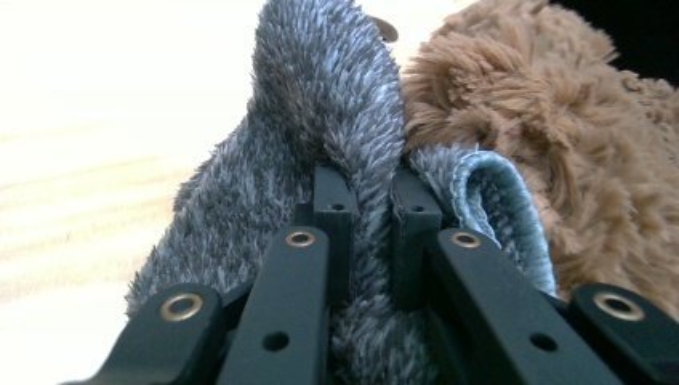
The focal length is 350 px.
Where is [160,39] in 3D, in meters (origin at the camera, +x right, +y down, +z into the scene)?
(-0.142, -0.122, 0.275)

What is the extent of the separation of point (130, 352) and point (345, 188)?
2.30 inches

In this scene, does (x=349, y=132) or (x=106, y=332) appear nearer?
(x=349, y=132)

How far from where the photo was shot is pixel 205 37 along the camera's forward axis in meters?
0.291

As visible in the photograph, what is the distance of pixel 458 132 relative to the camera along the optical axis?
0.357 ft

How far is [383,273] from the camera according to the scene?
89 millimetres

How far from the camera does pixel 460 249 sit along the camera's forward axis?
0.072 metres

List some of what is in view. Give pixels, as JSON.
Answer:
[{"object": "bear", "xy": [561, 121]}]

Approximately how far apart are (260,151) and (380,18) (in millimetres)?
348

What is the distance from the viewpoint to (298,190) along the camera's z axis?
0.112 metres

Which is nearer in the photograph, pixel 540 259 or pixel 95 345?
pixel 540 259

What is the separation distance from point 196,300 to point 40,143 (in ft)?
0.674

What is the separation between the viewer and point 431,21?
43.6cm

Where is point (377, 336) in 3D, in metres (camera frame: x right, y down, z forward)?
(0.009, 0.034, 0.083)

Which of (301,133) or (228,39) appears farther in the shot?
(228,39)

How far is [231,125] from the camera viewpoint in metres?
0.246

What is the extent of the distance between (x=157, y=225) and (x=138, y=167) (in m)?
0.042

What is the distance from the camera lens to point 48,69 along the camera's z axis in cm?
22.7
